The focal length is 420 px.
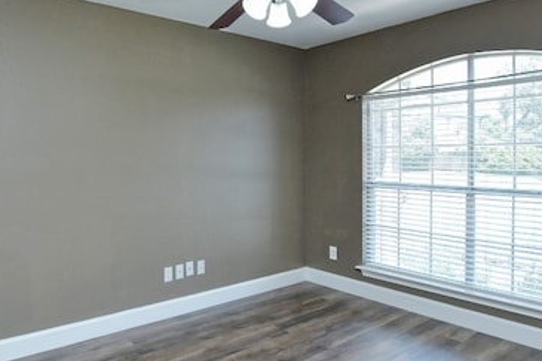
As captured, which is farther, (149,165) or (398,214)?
(398,214)

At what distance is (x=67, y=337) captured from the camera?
3033 millimetres

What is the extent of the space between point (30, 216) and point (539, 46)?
12.5ft

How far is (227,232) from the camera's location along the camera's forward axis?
13.4 feet

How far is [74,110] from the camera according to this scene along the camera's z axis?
3.02 m

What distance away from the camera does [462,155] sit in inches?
143

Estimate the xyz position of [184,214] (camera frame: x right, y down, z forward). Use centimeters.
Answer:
(-78, 30, 373)

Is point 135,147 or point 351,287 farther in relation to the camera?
point 351,287

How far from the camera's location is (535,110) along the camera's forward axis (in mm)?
3233

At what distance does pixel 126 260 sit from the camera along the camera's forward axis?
11.0 ft

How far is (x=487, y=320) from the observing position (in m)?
3.50

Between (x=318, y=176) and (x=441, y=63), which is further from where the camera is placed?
(x=318, y=176)

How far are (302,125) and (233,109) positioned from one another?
0.97 m

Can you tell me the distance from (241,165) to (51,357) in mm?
2258

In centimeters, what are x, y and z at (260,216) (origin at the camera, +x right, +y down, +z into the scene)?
(-12, 35, 436)

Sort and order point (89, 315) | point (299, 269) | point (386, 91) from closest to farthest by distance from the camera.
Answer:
point (89, 315) → point (386, 91) → point (299, 269)

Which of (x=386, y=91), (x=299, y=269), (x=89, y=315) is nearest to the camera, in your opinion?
(x=89, y=315)

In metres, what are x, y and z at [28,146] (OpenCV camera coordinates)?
(-1.71, -0.24, 2.81)

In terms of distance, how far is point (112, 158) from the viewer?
10.6ft

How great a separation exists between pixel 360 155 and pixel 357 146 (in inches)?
3.7

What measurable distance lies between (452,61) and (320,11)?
1.86m

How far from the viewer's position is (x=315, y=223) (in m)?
4.71

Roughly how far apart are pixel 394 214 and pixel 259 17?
8.56 feet
